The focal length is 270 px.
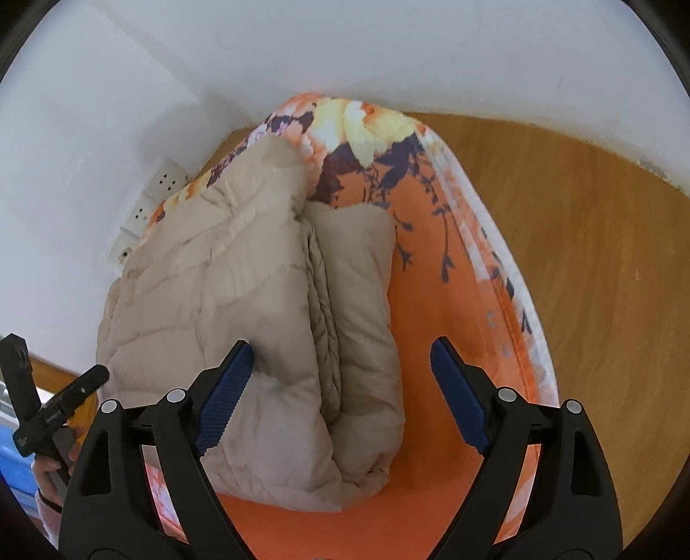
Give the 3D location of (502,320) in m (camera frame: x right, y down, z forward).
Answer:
(0.087, 0.023, 0.120)

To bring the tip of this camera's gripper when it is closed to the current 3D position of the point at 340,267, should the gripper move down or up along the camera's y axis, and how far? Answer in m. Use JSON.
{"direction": "up", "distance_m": 0.042}

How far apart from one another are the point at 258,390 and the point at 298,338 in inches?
1.31

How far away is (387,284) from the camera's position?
14.4 cm

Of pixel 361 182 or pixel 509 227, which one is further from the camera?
pixel 361 182

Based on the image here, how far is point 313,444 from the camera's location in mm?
91

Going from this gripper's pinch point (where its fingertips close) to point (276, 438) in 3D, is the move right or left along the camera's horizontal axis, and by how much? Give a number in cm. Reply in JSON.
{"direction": "left", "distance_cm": 2.9}

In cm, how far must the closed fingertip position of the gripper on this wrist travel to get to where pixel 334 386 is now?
2.0

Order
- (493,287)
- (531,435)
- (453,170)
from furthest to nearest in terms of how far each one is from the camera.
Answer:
(453,170) → (493,287) → (531,435)

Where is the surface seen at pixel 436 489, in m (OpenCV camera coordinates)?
(0.051, 0.112, 0.099)

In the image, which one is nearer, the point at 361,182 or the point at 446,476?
the point at 446,476

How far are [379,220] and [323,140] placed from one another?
0.15m

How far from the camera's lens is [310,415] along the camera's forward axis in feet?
0.32

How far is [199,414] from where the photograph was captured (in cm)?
6.3

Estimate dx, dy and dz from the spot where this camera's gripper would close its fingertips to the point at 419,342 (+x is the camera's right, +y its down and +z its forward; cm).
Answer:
(4.3, -0.1, 0.9)

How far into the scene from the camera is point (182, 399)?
0.213ft

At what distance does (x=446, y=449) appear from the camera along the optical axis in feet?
0.36

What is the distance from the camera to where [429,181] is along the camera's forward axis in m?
0.18

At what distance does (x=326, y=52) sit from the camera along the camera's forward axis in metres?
0.21

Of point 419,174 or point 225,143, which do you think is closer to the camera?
point 419,174

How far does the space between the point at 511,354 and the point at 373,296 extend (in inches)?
3.12

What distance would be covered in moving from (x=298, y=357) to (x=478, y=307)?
9.6 cm

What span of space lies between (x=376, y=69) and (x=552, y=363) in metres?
0.30

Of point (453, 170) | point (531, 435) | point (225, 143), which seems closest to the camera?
point (531, 435)

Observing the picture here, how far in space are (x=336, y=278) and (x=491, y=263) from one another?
0.09 metres

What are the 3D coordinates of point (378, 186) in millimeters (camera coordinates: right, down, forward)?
(32, -74, 203)

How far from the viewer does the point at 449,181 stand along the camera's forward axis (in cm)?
17.2
